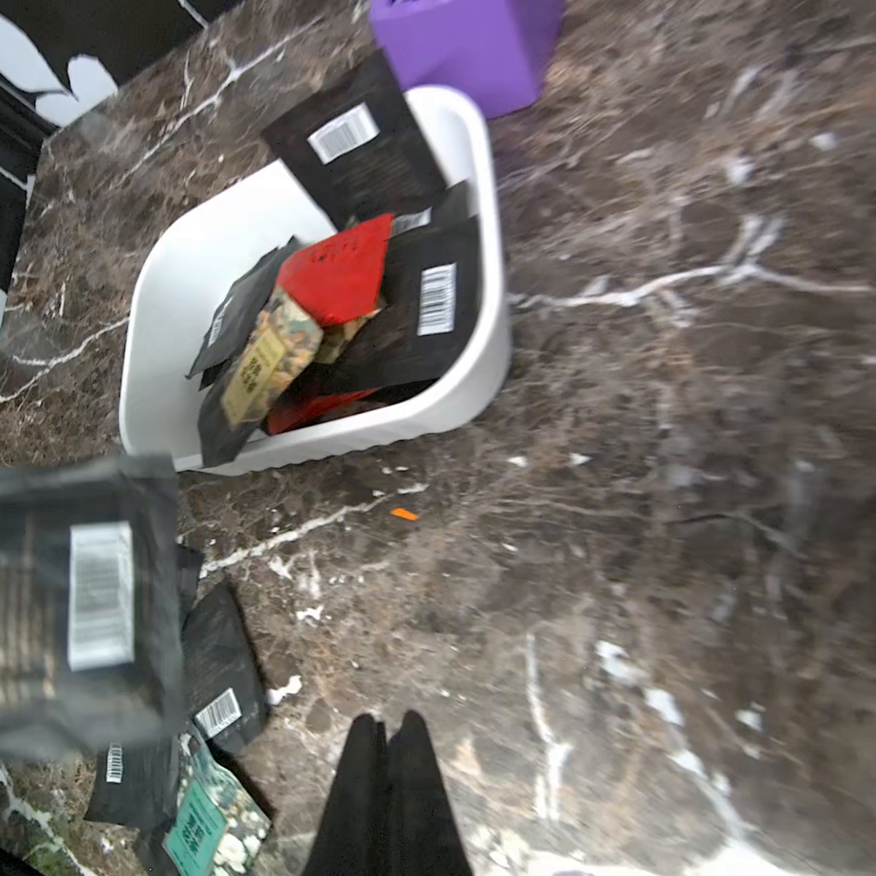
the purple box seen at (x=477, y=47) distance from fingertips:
31.1 centimetres
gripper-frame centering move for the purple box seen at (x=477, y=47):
right: 5.0 centimetres; up: 15.1 centimetres
